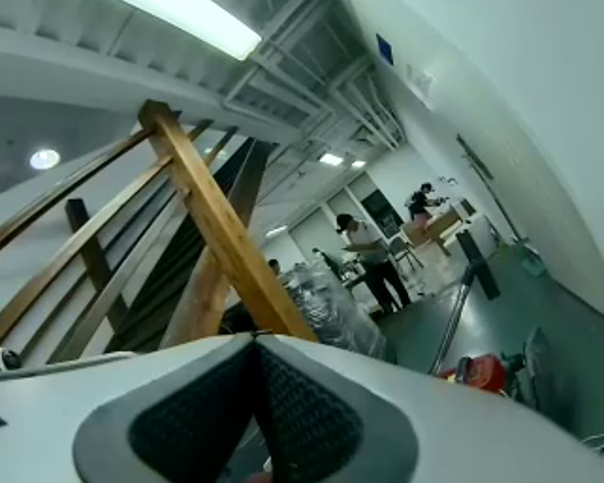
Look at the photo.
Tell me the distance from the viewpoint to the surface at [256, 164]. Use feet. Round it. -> Around 8 ft.
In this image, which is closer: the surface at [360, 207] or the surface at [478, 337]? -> The surface at [478, 337].
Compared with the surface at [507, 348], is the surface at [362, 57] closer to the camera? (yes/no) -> No.
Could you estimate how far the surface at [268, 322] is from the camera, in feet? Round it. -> Around 4 ft.
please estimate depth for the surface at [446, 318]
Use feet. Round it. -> Around 8 ft.
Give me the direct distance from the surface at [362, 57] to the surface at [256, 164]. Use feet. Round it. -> Around 5 ft.
